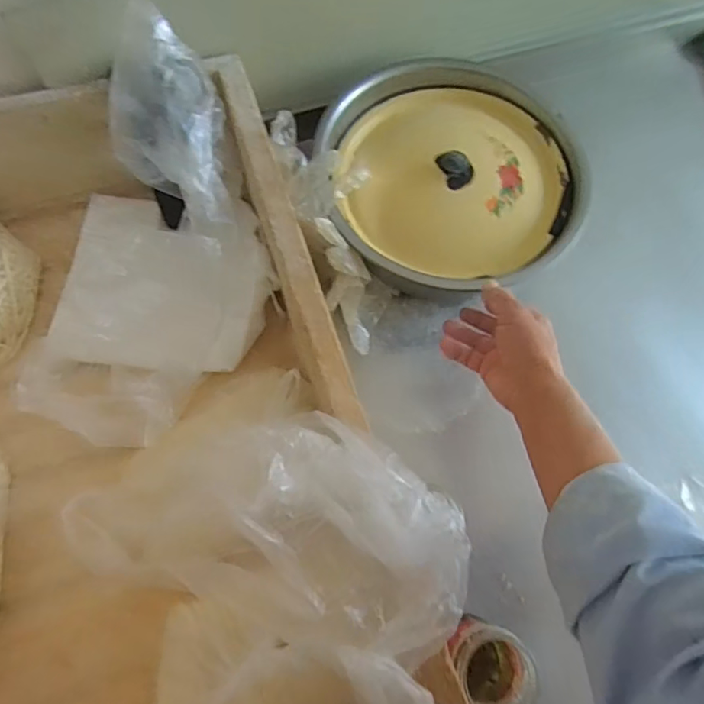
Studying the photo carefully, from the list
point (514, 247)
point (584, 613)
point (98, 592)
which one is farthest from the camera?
point (514, 247)

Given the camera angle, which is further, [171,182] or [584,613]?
[171,182]

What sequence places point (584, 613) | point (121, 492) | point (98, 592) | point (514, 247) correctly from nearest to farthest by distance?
point (584, 613) → point (121, 492) → point (98, 592) → point (514, 247)

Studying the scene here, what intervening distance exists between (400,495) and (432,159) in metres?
0.39

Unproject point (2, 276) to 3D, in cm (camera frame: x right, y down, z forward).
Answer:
(-34.1, -7.3, 53.0)

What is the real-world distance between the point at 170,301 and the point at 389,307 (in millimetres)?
250

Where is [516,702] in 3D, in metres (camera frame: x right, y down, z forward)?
(0.129, 0.275, 0.427)

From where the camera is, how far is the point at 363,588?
37.0cm

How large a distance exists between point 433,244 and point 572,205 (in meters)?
0.15

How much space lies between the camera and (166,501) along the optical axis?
0.46m

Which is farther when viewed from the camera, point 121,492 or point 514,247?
point 514,247

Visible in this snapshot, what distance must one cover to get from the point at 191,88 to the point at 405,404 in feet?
1.24

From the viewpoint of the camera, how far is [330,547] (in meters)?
0.37

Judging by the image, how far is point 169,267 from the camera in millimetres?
486

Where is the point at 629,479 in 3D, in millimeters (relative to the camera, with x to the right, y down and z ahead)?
(185, 85, 362)

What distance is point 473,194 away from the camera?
1.898ft

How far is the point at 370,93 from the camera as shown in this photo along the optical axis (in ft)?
2.02

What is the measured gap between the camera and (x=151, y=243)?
0.48 metres

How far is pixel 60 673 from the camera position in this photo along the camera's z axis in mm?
477

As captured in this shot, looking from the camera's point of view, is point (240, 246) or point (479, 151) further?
point (479, 151)

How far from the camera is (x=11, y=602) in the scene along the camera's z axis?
1.614 feet

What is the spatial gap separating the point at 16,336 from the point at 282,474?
38.1cm

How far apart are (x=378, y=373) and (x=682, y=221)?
0.48 m
